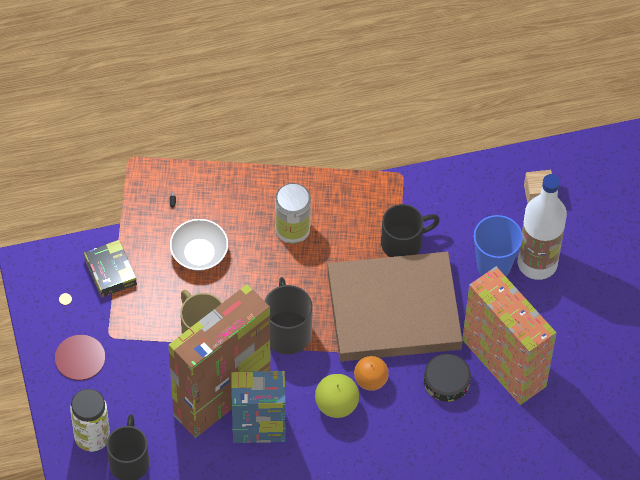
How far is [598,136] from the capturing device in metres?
5.434

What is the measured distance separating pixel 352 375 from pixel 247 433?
239mm

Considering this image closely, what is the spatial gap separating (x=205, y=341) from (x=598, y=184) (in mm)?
928

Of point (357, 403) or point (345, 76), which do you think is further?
point (345, 76)

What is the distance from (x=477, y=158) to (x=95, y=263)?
76.6 cm

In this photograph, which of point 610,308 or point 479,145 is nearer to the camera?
point 610,308

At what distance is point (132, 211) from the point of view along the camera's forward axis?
5.338 meters

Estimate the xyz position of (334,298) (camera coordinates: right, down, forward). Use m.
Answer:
(0.027, 0.108, 5.214)

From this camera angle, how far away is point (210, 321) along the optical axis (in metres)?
4.904

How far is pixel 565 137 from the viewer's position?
213.85 inches

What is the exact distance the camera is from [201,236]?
17.408 ft

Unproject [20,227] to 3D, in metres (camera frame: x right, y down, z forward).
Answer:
(-0.643, -0.027, 6.033)

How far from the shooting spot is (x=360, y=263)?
5.251 metres

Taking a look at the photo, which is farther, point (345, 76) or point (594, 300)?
point (345, 76)

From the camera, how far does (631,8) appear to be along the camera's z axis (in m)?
6.329

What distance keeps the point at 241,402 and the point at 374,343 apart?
0.329 m

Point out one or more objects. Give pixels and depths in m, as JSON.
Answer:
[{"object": "bottle", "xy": [542, 232], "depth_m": 5.122}]

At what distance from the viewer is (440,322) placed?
519.3cm
